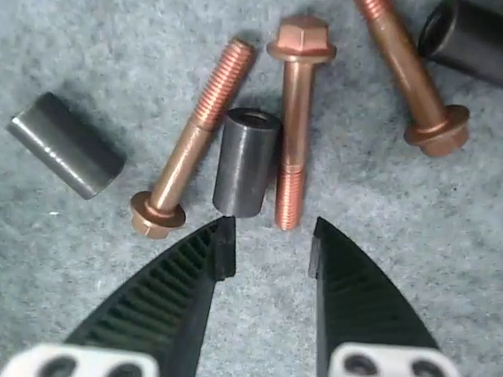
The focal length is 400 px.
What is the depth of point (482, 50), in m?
0.11
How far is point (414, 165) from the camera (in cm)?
14.6
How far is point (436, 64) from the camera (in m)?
0.13
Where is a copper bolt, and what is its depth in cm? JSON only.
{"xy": [158, 213], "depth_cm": 14.0}
